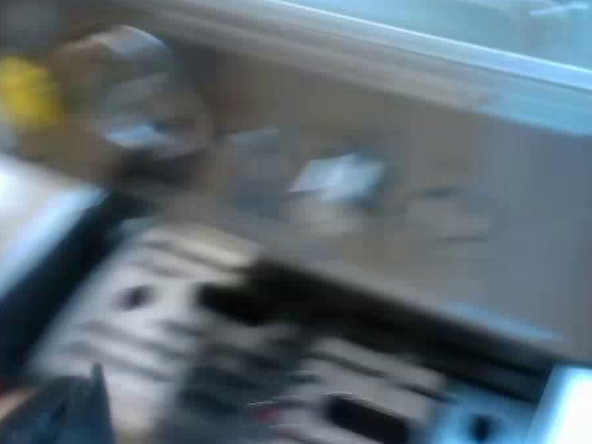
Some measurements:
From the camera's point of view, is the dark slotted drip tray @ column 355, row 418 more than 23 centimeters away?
yes
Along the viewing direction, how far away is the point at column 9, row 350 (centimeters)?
The camera is separated from the point at column 9, row 350 by 45.9 centimeters.
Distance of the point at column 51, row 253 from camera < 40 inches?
yes
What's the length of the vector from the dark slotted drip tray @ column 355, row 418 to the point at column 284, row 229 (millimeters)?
Going straight from the dark slotted drip tray @ column 355, row 418 to the point at column 284, row 229 covers 176 millimeters.
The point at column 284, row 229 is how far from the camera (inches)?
The range from the camera to the point at column 284, row 229 is 10.7 inches.
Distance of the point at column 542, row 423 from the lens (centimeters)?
From where the picture was taken, the point at column 542, row 423 is about 39.3 centimeters away.
